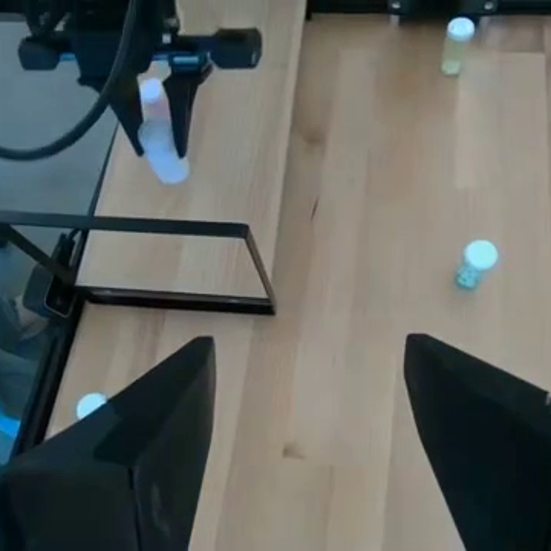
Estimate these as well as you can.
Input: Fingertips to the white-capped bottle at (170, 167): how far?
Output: 37.1 centimeters
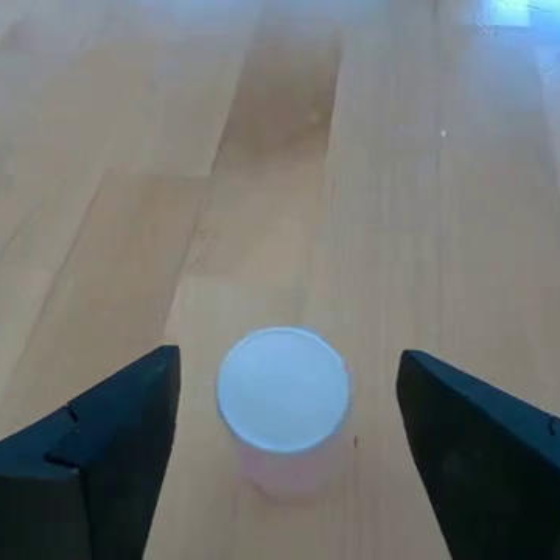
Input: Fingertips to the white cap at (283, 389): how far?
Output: 0.9 centimeters
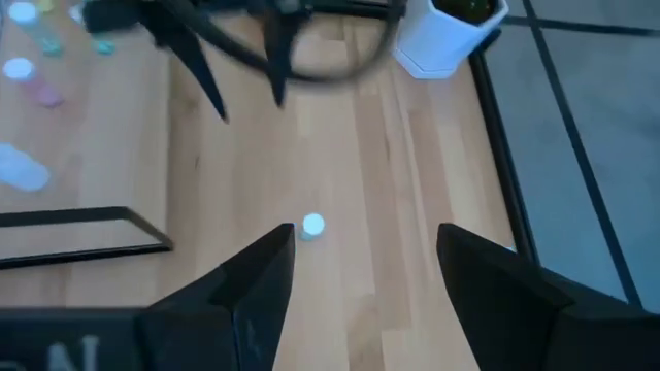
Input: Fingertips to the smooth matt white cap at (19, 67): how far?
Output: 43.9 centimeters
